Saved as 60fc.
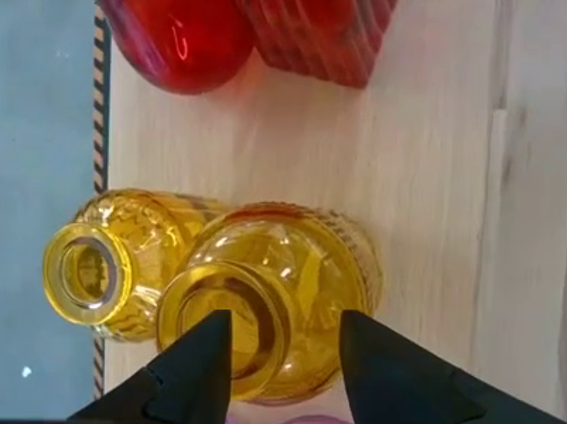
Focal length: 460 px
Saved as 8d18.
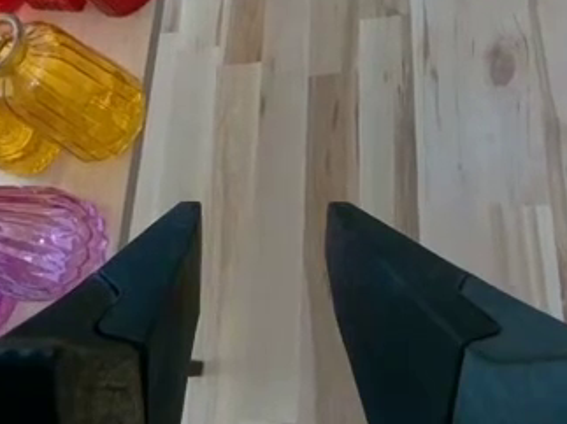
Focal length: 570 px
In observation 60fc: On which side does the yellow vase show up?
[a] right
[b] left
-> [b] left
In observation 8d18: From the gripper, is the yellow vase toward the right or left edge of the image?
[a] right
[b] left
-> [b] left
